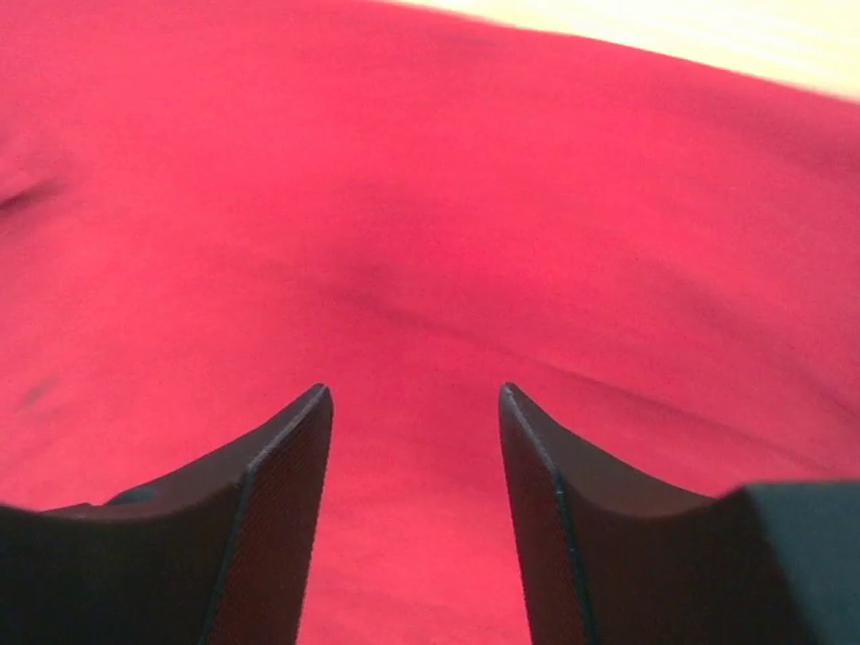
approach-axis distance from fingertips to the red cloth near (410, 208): 10.4 cm
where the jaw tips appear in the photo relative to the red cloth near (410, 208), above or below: below
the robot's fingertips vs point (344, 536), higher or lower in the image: higher
